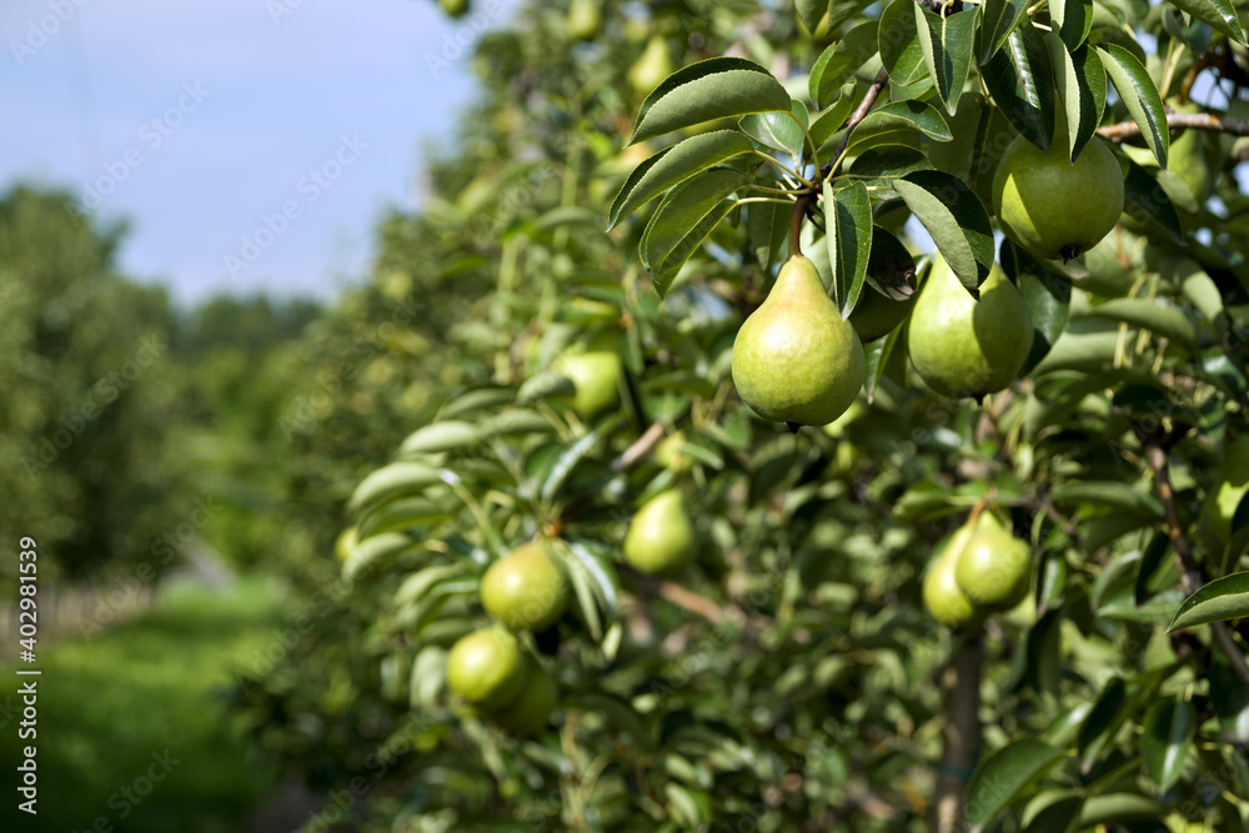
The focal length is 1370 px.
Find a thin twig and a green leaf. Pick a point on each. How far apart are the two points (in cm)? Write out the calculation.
Thin twig: at (857, 119), depth ≈ 73.7 cm
Green leaf: at (708, 96), depth ≈ 72.4 cm
Gap across the image ≈ 8.1 cm
Depth gap = 73.7 − 72.4 = 1.3 cm
Straight-line distance = √(gap across the image² + depth gap²) = √(8.1² + 1.3²) = 8.2 cm
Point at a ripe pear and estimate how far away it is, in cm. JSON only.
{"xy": [798, 352], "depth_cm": 70.7}
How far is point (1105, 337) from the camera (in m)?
0.980
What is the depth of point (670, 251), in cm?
77.3
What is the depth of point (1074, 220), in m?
0.725
